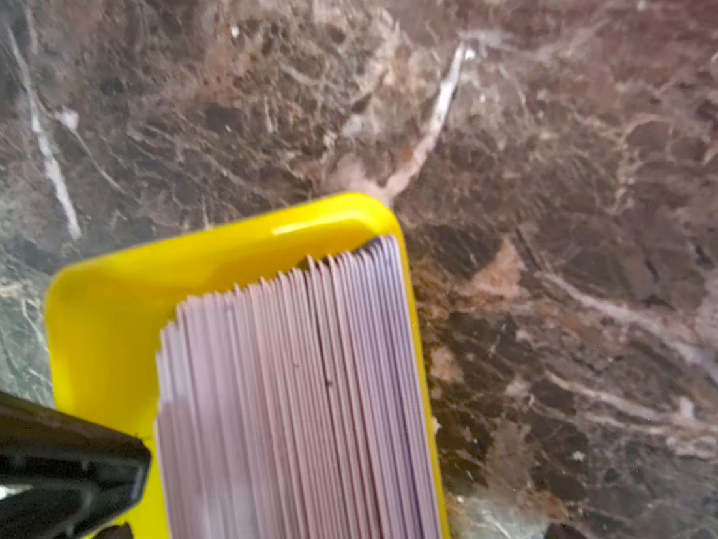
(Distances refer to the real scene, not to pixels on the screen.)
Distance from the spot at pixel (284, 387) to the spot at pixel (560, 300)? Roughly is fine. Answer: 8 centimeters
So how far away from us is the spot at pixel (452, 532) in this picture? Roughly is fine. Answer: 12 centimeters
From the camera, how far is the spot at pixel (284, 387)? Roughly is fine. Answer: 9 centimeters
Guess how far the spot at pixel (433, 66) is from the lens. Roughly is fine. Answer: 13 centimeters
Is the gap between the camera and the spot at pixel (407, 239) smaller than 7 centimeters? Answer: no
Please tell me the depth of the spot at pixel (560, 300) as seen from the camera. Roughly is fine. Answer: 12 centimeters
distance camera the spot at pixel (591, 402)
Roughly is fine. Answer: 12 centimeters
